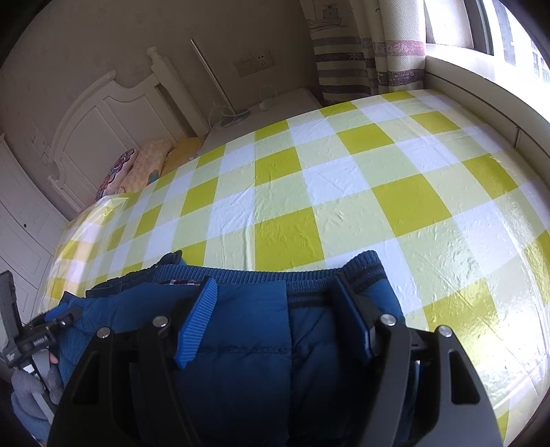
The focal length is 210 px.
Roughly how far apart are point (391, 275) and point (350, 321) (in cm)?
6.9

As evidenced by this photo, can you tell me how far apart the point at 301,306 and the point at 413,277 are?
0.272 ft

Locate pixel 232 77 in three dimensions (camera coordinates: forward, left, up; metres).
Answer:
(0.813, 0.202, 0.711)

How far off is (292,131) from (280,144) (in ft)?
0.11

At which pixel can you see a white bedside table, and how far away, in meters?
(274,108), 0.784 meters

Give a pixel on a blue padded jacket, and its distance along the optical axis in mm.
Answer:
(248, 327), 121 mm

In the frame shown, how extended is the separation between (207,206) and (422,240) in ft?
0.78

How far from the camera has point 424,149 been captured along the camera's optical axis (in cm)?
18.7

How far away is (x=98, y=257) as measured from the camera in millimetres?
324

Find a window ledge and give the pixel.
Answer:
[481, 93]

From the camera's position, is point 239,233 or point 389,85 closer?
point 239,233

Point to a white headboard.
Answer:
(103, 120)

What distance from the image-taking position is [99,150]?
928 millimetres

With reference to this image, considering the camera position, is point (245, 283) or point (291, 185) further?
point (291, 185)

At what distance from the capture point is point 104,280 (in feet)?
0.88

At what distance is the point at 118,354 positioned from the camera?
58 mm

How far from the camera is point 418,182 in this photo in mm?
168

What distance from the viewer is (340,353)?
9.9cm

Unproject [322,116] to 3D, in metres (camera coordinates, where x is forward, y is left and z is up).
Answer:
(0.297, -0.074, 0.175)

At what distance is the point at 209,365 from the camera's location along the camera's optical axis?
0.348ft

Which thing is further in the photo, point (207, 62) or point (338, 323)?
point (207, 62)
